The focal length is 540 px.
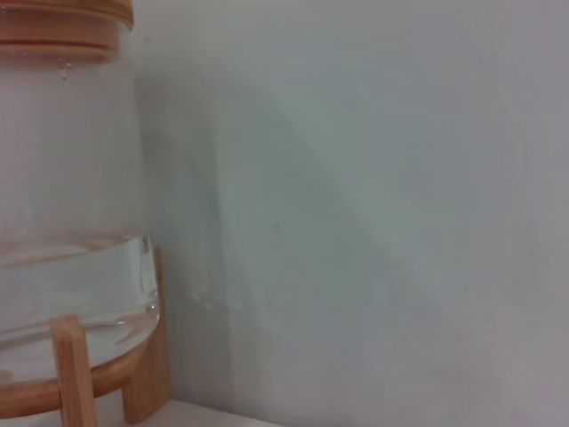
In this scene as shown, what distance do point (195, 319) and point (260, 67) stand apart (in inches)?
8.85

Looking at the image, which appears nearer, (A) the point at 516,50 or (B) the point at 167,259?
(A) the point at 516,50

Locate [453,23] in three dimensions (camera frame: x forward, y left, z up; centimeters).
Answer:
(33.3, -10.0, 11.8)

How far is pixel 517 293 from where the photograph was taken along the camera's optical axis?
350 millimetres

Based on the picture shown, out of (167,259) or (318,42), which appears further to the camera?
(167,259)

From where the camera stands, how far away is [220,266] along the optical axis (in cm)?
45.1

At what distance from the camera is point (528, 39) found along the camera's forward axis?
1.041 feet

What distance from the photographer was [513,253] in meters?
0.346

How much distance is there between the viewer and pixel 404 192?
0.368 meters

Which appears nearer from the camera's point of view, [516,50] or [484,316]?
[516,50]

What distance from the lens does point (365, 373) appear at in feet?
1.351

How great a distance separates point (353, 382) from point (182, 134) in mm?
238

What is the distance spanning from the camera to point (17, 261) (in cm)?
31.0

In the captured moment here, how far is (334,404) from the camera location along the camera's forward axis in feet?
1.414

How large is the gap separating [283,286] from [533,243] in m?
0.185

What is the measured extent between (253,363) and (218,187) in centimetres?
15.2

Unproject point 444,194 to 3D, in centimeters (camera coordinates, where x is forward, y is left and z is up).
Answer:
(35.7, -10.1, 1.5)

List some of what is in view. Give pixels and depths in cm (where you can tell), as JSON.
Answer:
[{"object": "clear glass dispenser", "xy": [72, 222]}, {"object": "wooden stand", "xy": [74, 374], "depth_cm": 28.4}]
